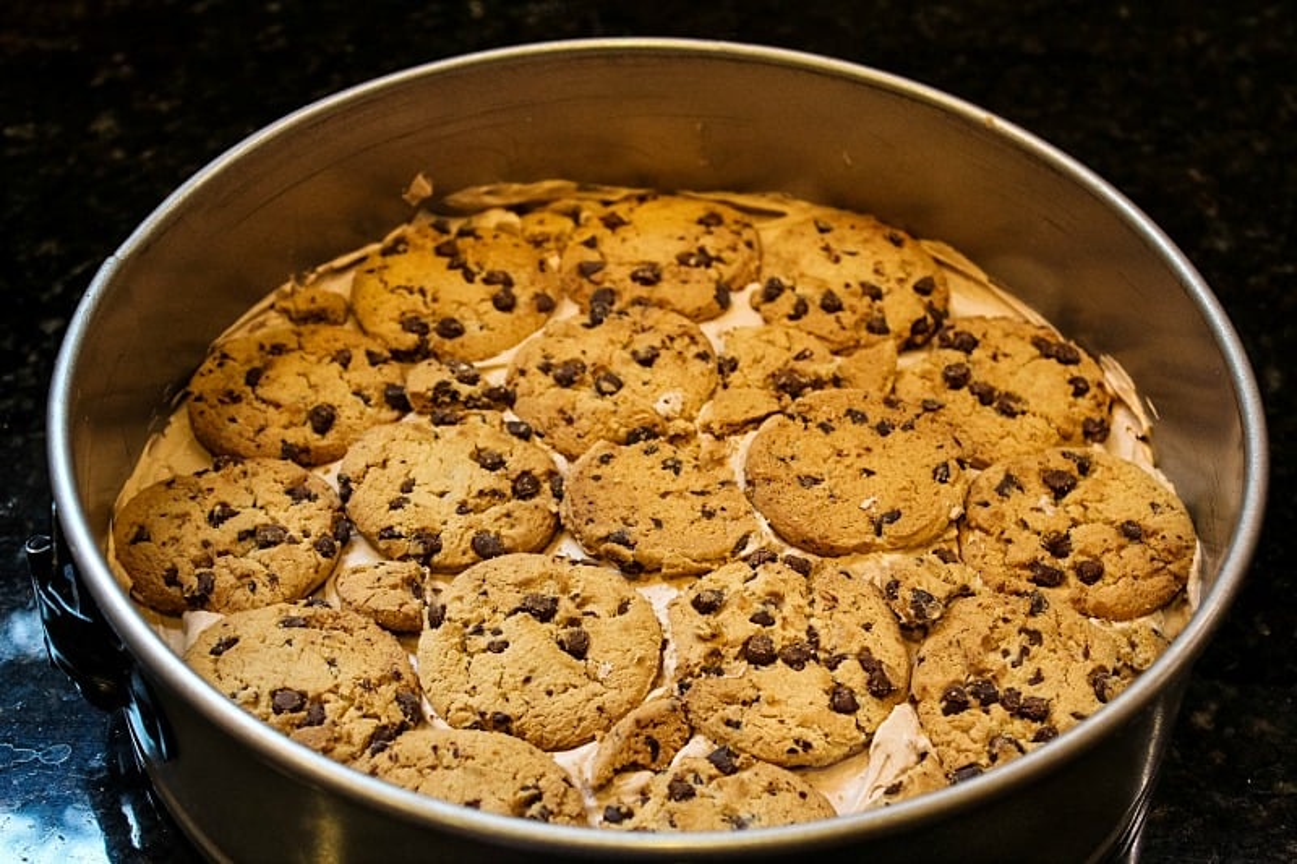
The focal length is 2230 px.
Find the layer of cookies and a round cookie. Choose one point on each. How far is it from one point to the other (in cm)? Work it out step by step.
Layer of cookies: pixel (678, 490), depth ~ 48.1 cm
Round cookie: pixel (787, 660), depth ~ 44.7 cm
Gap in the image plane ~ 3.9 cm
Depth gap = 48.1 - 44.7 = 3.4 cm
Straight-line distance = sqrt(gap in the image plane**2 + depth gap**2) = sqrt(3.9**2 + 3.4**2) = 5.2 cm
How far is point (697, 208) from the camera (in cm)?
55.3
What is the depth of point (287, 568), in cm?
46.3
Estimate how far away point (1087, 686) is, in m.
0.44
